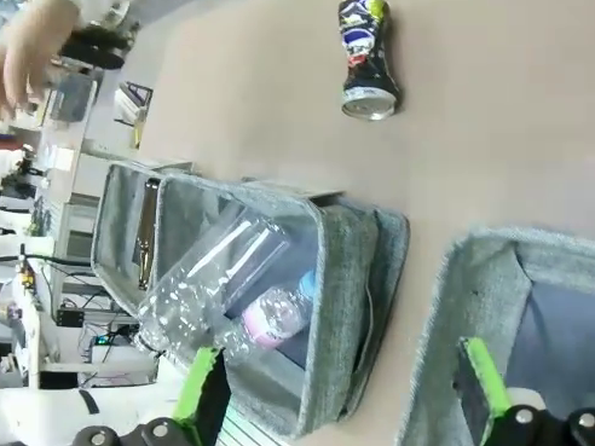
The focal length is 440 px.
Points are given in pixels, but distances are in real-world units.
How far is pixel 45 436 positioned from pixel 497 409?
2.761 ft

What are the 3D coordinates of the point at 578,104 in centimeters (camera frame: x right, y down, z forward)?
(22.5, -9.8, 29.1)

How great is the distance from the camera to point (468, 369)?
118 millimetres

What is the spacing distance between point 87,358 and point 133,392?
147.5cm

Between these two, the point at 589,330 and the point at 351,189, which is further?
the point at 351,189

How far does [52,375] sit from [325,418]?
6.982ft

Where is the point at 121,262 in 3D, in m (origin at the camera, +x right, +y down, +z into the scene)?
(-0.364, 0.081, 0.848)

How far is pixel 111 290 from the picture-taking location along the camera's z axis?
2.348 ft

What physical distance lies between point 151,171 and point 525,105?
1.746ft

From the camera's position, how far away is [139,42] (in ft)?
11.679

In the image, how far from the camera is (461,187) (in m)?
0.365

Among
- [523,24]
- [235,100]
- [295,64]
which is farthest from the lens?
[235,100]

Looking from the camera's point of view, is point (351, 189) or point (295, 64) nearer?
point (351, 189)

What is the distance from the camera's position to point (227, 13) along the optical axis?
0.714 meters

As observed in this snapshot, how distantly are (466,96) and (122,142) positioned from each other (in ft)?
10.175

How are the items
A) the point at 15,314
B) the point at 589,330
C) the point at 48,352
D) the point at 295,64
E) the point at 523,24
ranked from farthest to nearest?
the point at 15,314 → the point at 48,352 → the point at 295,64 → the point at 523,24 → the point at 589,330

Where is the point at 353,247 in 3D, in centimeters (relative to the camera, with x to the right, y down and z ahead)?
(4.6, 2.0, 35.1)

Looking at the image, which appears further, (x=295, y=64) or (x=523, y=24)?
(x=295, y=64)

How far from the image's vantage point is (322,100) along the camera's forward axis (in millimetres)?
507

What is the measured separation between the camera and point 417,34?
41.5 cm

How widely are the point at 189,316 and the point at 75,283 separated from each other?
1.977 metres

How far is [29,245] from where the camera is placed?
178.6cm

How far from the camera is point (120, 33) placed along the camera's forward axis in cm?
363.3
